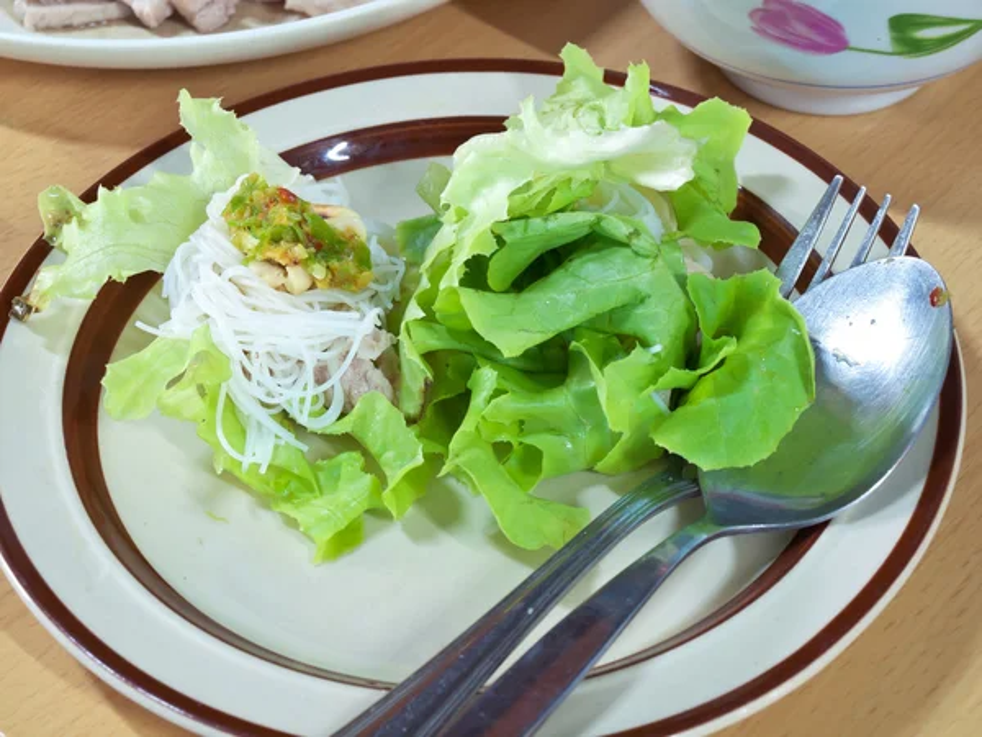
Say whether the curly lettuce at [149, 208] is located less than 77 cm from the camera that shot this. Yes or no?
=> Yes
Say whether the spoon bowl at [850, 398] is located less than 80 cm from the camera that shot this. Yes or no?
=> Yes
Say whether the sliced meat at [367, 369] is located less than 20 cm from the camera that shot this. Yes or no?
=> No
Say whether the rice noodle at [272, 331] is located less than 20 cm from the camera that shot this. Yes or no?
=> No
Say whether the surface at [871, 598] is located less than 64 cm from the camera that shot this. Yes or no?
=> Yes
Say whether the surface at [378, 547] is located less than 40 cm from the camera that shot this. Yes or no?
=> Yes
